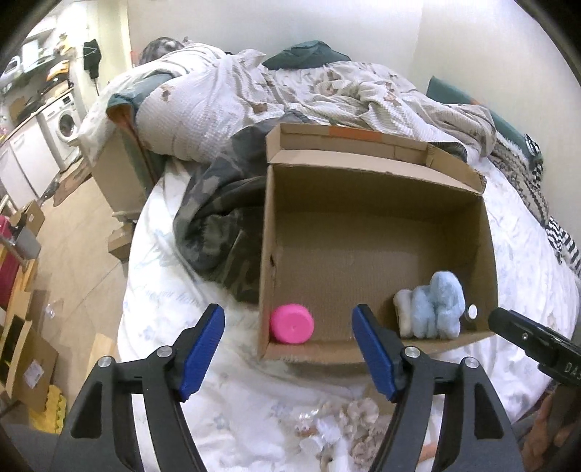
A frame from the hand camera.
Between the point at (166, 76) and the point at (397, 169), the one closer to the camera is the point at (397, 169).
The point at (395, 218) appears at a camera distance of 31.0 centimeters.
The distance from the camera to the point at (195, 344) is 7.7 centimeters.
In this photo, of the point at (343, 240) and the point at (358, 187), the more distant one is the point at (343, 240).
